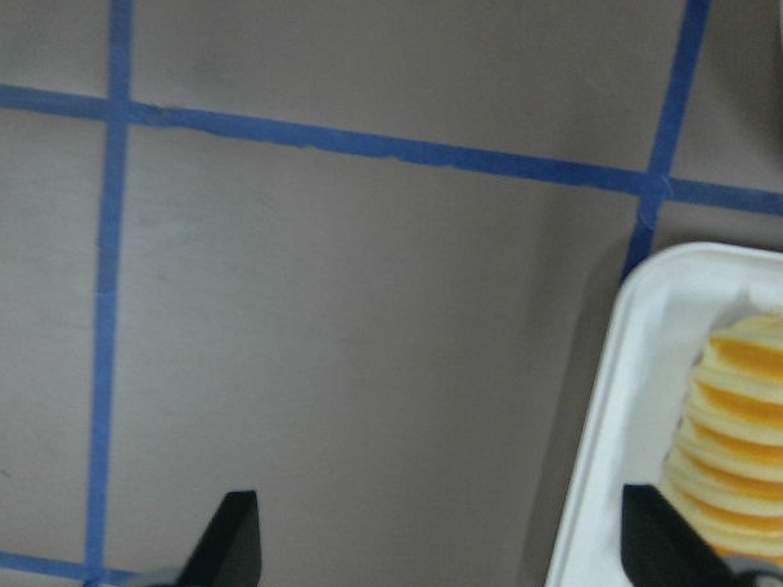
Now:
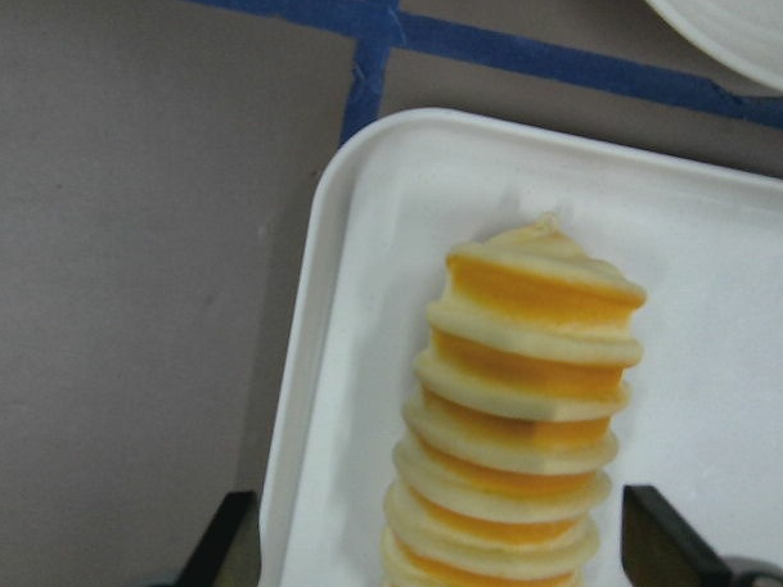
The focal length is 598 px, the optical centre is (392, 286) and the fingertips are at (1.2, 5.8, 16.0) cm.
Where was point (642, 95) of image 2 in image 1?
out of view
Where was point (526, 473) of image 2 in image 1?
[779, 482]
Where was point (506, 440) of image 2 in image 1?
[767, 460]
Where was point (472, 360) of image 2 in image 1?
[740, 407]
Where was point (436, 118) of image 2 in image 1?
[699, 248]
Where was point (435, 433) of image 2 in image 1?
[710, 457]
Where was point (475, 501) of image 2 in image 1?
[739, 502]
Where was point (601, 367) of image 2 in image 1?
out of view
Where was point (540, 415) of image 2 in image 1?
out of view
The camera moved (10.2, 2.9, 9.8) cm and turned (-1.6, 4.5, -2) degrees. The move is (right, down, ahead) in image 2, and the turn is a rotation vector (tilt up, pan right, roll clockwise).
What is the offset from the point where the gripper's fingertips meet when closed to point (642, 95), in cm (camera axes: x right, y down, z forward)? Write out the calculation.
Same point in image 1: out of view, so can't triangulate
Depth ≈ 18.5 cm
Right of the camera = (x − centre x) × depth / focal length = (642 − 392) × 18.5 / 598 = 7.7 cm
Down from the camera = (y − centre y) × depth / focal length = (95 − 286) × 18.5 / 598 = -5.9 cm
Offset = (right, down, depth) − fingertips = (7.7, -5.9, 18.5) − (1.2, 5.8, 16.0) = (6.5, -11.7, 2.5) cm
Between the fingers? no
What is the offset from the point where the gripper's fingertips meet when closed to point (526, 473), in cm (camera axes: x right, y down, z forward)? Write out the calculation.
Same point in image 1: (779, 482)
Lens distortion: small
With the camera's turn undone = (779, 482) rotated by (1.6, -4.5, 2) degrees = (706, 467)
Disparity in x = 706 − 526 = 180 px
Pixels from centre = 706 − 392 = 314 px
Depth = (focal length × move right − pixels from centre × move ahead) / disparity = (598 × 10.2 − 314 × 9.8) / 180 = (6099.6 − 3077.2) / 180 = 3022.4 / 180 = 16.8 cm
Right of the camera = (x − centre x) × depth / focal length = (526 − 392) × 16.8 / 598 = 3.8 cm
Down from the camera = (y − centre y) × depth / focal length = (473 − 286) × 16.8 / 598 = 5.3 cm
Offset = (right, down, depth) − fingertips = (3.8, 5.3, 16.8) − (1.2, 5.8, 16.0) = (2.6, -0.5, 0.8) cm
Between the fingers? maybe
